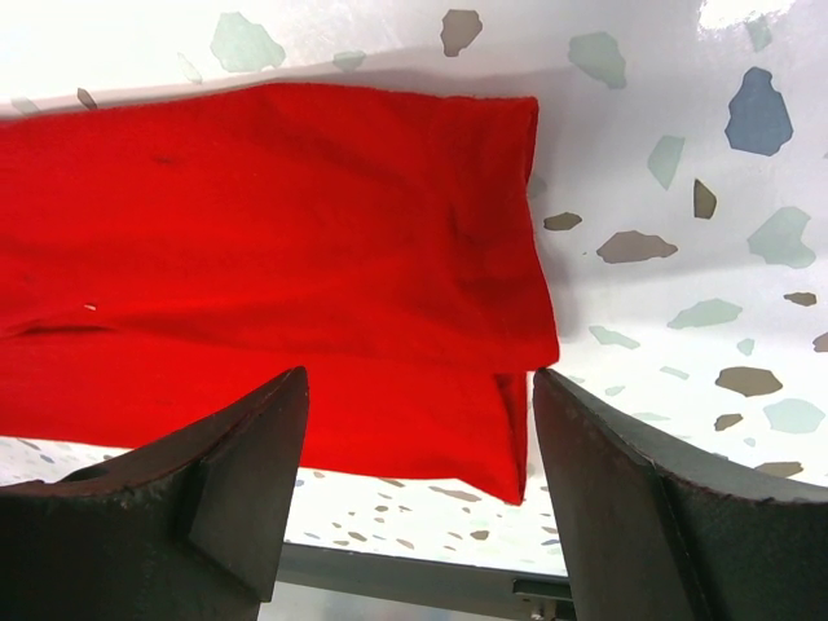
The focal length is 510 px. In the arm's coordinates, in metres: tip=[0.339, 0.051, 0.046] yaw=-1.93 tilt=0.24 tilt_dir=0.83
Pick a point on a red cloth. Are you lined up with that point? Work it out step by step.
Red cloth: at (199, 246)
Where the gripper would land: (439, 312)
Gap right in the image ≈ -0.087 m
Gap up in the image ≈ 0.010 m
Image right, in the arm's axes = (cos(yaw), sin(yaw)) = (cos(-1.93), sin(-1.93)) = (-0.352, -0.936)
Image up, in the arm's axes = (-sin(yaw), cos(yaw)) = (0.936, -0.352)
Move = gap right × image right + gap up × image up = -0.087 × (-0.352, -0.936) + 0.010 × (0.936, -0.352) = (0.040, 0.078) m
New position = tip + move = (0.339, 0.051) + (0.040, 0.078) = (0.379, 0.129) m
Length of the move = √(0.040² + 0.078²) = 0.088 m
Lined up (within 0.02 m)? 0.088 ≥ 0.02, so no
